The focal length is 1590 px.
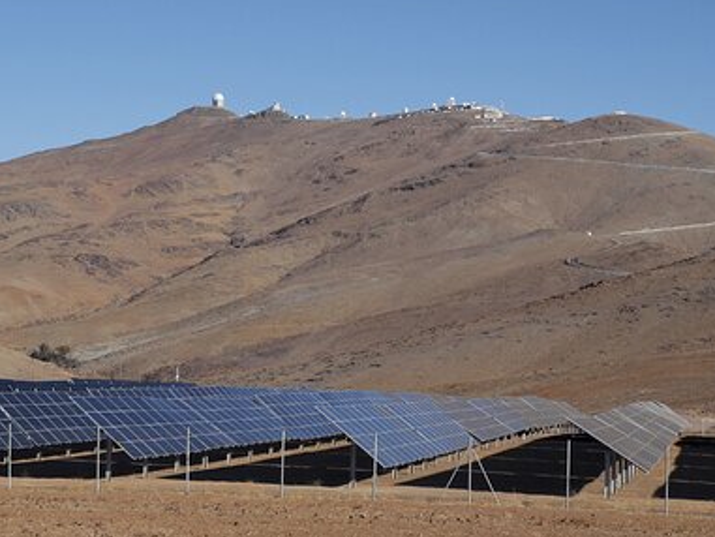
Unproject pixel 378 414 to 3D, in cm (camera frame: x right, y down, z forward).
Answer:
(50, 354, 3884)

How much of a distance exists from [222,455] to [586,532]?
18279mm

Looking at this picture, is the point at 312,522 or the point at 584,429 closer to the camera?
the point at 312,522

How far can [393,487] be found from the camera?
114 ft

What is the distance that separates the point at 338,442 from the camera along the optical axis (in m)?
51.9

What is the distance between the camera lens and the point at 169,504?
27.9 m

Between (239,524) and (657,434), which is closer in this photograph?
(239,524)

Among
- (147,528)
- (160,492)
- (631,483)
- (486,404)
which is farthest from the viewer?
(486,404)

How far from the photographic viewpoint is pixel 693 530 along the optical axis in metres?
26.3

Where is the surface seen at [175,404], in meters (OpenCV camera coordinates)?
(-4.49, 3.36, 39.26)

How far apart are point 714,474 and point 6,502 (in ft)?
69.1

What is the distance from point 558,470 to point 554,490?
6477 mm

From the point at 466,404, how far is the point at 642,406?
38.8ft

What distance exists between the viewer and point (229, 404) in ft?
138

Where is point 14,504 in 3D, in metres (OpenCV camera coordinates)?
(-5.80, 3.98, 26.80)

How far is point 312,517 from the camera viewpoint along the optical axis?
2626cm

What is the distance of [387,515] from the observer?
2706 centimetres

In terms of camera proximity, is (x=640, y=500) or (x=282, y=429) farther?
(x=282, y=429)

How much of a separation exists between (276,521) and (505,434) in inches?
920

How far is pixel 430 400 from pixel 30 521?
2328cm

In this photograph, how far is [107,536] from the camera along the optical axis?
73.0ft

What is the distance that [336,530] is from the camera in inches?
959

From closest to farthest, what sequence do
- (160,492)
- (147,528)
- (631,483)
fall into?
(147,528) → (160,492) → (631,483)
